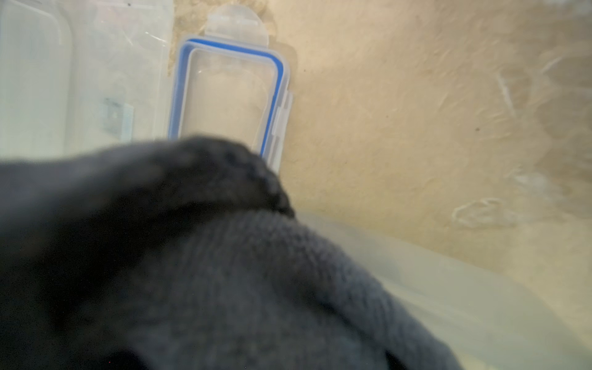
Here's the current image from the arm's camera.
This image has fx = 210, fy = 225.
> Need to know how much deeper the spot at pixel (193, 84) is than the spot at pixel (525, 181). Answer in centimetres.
6.6 centimetres
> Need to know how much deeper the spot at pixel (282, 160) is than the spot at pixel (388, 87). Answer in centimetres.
2.7 centimetres
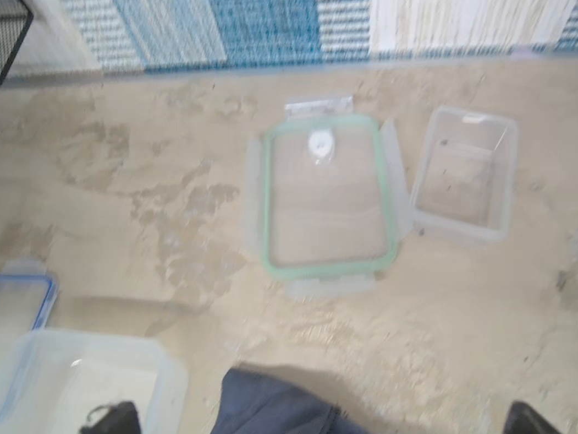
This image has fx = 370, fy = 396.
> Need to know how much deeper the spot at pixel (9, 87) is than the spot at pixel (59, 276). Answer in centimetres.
18.9 centimetres
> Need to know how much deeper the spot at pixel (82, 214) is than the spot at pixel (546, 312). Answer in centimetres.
14.5 centimetres
